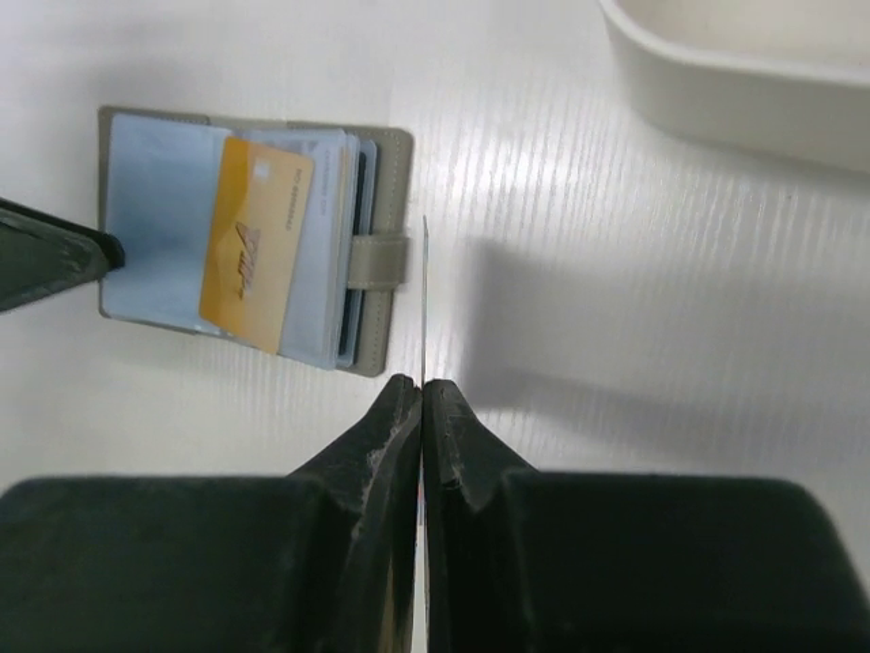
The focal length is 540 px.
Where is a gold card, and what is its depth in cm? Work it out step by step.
Position in the image: (264, 184)
Endpoints: (235, 334), (271, 147)
Span in pixels = √((271 − 235)² + (334 − 147)²) = 190 px
Physical span ≈ 8.4 cm
Depth = focal length × physical span ÷ span in pixels = 540 × 8.4 ÷ 190 = 23.9 cm
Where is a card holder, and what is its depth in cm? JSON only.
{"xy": [378, 255], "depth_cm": 21.7}
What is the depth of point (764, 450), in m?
0.182
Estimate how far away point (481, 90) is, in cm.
20.3
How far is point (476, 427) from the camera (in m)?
0.102
